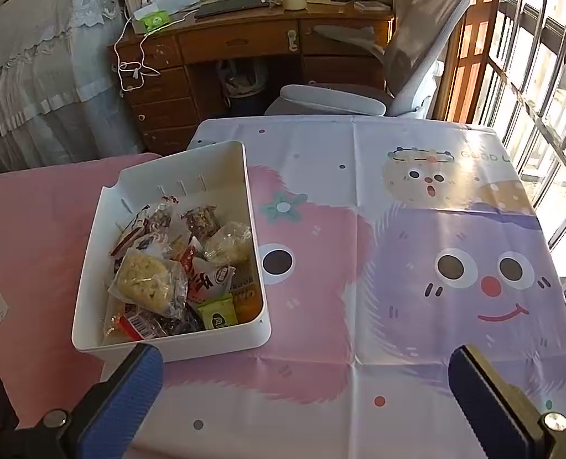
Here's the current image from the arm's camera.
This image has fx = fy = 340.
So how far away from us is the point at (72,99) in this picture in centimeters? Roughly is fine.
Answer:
130 cm
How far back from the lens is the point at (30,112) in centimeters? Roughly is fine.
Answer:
132 cm
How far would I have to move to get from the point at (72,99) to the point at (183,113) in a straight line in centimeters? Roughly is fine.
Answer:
57 cm
